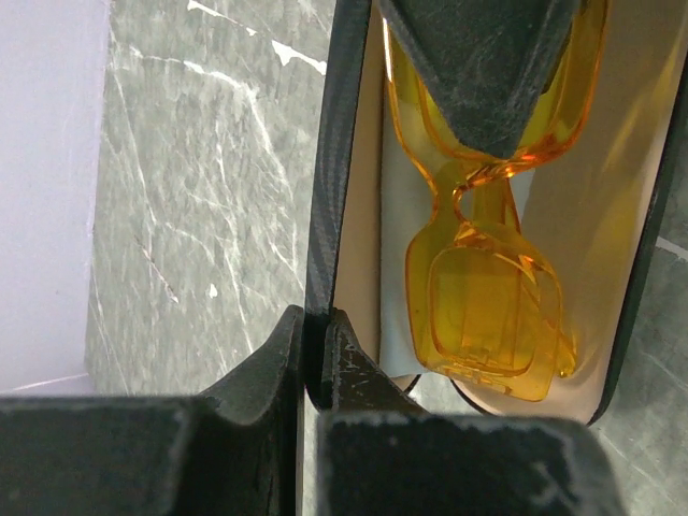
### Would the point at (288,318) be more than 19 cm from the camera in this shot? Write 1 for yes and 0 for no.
0

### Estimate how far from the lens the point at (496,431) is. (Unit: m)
Around 0.033 m.

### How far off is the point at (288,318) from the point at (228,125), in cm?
Around 22.0 cm.

